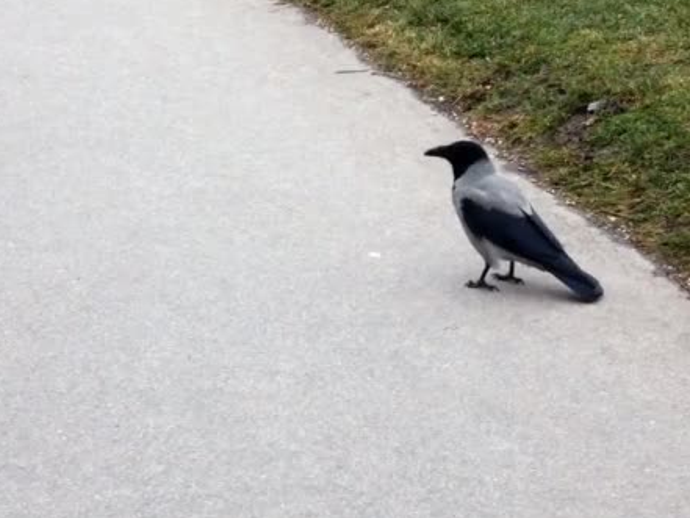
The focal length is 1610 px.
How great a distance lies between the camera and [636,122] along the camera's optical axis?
7.70m

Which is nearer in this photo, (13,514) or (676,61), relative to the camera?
(13,514)

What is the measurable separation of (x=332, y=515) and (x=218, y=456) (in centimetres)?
54

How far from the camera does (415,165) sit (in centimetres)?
798

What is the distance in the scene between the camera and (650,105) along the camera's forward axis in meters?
7.84

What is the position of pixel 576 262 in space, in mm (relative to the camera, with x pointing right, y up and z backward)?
(964, -13, -6671)

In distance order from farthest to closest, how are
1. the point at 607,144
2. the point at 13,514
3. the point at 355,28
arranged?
the point at 355,28 > the point at 607,144 > the point at 13,514

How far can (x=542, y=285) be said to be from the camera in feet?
21.8

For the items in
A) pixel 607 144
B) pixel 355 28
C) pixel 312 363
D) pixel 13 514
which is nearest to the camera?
pixel 13 514

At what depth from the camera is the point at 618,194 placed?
7245 mm

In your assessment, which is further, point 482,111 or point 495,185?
point 482,111

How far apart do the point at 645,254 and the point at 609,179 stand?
748mm

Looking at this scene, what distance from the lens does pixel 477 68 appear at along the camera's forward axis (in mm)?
8934

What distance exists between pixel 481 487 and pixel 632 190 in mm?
2622

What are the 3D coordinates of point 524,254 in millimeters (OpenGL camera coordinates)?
(714, 19, -6362)

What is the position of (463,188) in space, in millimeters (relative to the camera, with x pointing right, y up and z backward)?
(494, 293, -6665)

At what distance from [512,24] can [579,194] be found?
2.17 metres

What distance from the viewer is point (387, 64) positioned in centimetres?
942

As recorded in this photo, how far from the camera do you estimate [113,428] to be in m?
5.44

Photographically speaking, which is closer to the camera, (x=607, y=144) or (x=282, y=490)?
(x=282, y=490)

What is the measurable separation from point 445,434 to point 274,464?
0.59m

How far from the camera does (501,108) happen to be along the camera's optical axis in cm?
844

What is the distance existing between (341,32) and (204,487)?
553cm
